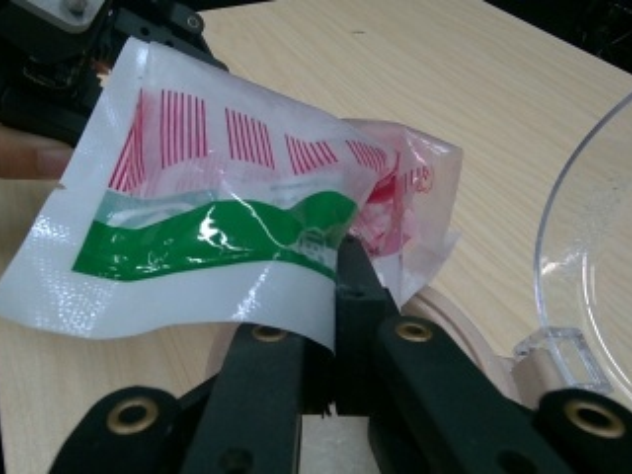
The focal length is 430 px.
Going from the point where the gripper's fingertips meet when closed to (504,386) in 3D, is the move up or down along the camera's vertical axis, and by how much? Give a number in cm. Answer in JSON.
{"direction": "down", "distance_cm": 3.0}

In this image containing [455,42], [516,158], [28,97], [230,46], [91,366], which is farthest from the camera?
[455,42]

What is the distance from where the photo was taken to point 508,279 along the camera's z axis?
263mm

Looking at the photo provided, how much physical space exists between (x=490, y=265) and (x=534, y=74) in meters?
0.283

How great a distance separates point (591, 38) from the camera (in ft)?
5.212

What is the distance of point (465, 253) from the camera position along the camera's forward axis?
27.3cm

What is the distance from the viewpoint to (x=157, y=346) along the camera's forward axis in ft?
0.676

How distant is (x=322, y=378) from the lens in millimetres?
80

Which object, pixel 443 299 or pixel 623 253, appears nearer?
pixel 443 299

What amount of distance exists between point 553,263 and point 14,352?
0.226m

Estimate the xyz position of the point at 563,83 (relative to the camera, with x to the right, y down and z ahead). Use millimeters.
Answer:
(243, -151, 443)

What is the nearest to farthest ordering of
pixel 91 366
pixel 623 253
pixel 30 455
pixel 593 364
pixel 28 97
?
pixel 593 364 < pixel 28 97 < pixel 30 455 < pixel 91 366 < pixel 623 253

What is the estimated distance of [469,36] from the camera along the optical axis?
0.498 meters

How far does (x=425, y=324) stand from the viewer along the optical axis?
0.078m

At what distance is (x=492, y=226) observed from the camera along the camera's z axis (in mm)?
293

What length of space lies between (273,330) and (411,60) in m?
0.426

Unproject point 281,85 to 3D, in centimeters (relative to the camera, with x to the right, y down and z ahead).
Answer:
(-3.1, -13.5, 38.1)

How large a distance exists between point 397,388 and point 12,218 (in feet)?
0.889

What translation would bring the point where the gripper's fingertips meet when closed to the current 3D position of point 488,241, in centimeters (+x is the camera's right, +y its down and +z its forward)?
(11.0, -0.3, 16.9)

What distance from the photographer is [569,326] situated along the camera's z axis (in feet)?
0.365

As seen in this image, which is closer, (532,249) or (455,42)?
(532,249)

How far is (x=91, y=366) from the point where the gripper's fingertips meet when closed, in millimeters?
145

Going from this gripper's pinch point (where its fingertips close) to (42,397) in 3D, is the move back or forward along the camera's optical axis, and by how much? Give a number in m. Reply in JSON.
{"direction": "forward", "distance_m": 0.070}

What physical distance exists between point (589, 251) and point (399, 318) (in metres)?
0.064

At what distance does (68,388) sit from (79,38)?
0.152 metres

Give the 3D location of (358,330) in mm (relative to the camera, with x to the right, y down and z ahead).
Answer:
(7, 17, 79)

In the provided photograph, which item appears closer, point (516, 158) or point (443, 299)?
point (443, 299)
